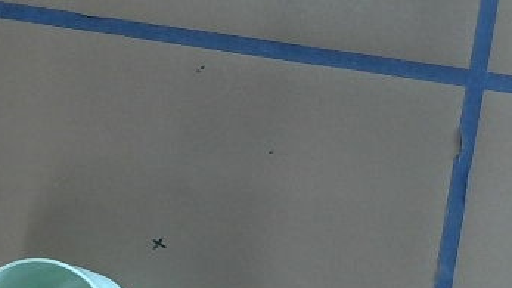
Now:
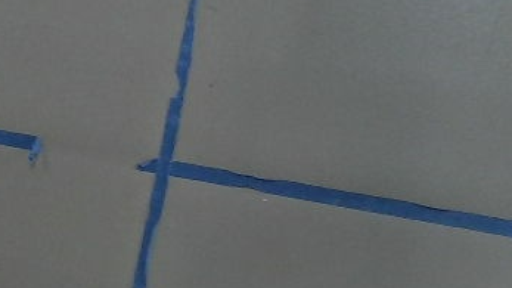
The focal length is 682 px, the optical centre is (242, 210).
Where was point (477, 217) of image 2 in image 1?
[130, 24]
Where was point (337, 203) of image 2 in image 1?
out of view
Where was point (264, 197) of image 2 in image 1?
out of view
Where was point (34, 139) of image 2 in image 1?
out of view
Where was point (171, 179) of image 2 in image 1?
out of view
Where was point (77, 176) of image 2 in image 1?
out of view
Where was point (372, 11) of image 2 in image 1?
out of view
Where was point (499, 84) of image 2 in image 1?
out of view
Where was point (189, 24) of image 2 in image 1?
out of view
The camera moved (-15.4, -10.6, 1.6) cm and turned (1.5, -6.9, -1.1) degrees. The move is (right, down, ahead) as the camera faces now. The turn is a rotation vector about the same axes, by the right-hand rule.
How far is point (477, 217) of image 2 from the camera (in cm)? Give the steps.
In image 1: (130, 24)
Lens distortion: small
With the camera's turn undone = (130, 24) rotated by (-1.5, 6.9, 1.1) degrees = (217, 44)
Shift in x = 217 - 477 = -260 px
Pixels from centre = 217 - 242 = -25 px
Depth = (focal length * move right - pixels from centre * move ahead) / shift = (682 * (-15.4) - (-25) * 1.6) / (-260) = (-10502.8 - (-40)) / (-260) = -10462.8 / (-260) = 40.2 cm
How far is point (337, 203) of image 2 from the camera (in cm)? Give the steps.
In image 1: out of view, so can't triangulate
Depth ~ 41.9 cm
